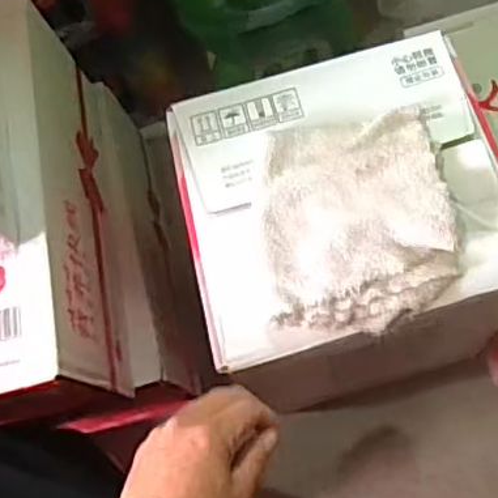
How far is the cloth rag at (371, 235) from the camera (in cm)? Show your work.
Edge pixels: (379, 116), (379, 334)
Real size ~ 16.5 cm
Size in the image = 334 - 116 = 218 px
Focal length ~ 730 px
Depth = focal length * real size / size in the image = 730 * 16.5 / 218 = 55.3 cm
